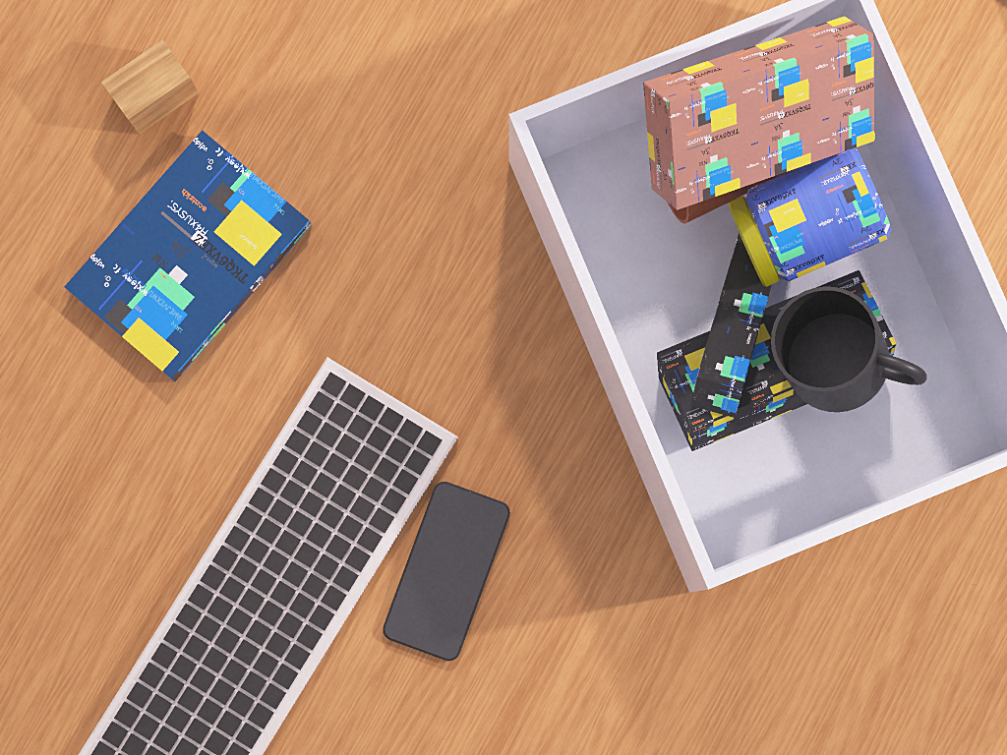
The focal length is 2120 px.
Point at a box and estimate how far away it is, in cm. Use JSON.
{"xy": [760, 111], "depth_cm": 161.5}
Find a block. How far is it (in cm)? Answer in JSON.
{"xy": [150, 87], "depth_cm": 178.1}
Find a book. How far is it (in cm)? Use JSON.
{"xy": [188, 256], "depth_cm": 180.0}
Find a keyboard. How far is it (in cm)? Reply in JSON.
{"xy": [278, 575], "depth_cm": 177.3}
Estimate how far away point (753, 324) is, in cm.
170.6
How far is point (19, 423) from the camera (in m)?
1.803
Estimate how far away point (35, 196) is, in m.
1.825
